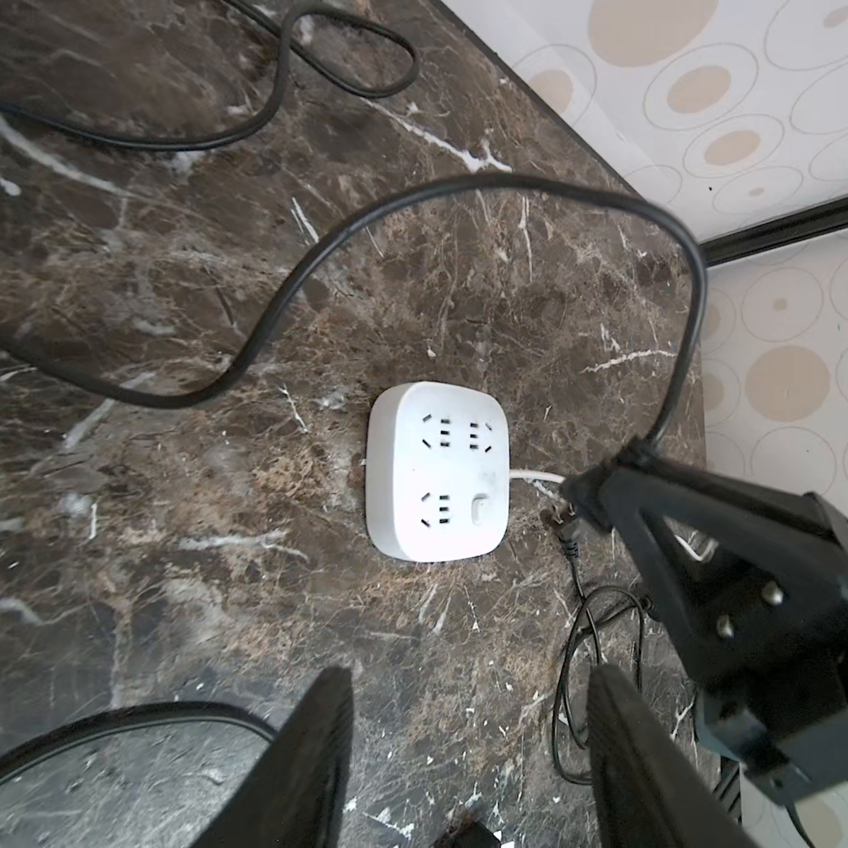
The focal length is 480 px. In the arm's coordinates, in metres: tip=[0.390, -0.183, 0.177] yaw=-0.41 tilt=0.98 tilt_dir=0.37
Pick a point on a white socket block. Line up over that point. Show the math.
White socket block: pixel (436, 470)
Where the gripper would land: (194, 590)
Offset right in the image ≈ 0.114 m
Offset up in the image ≈ 0.052 m
Image right, in the arm's axes = (cos(yaw), sin(yaw)) = (cos(-0.41), sin(-0.41)) = (0.917, -0.399)
Image up, in the arm's axes = (-sin(yaw), cos(yaw)) = (0.399, 0.917)
Move = offset right × image right + offset up × image up = 0.114 × (0.917, -0.399) + 0.052 × (0.399, 0.917) = (0.125, 0.002) m
Goal = tip + move = (0.390, -0.183) + (0.125, 0.002) = (0.515, -0.181) m
Length of the move = √(0.125² + 0.002²) = 0.125 m
Already lined up (within 0.02 m)? 0.125 ≥ 0.02, so no
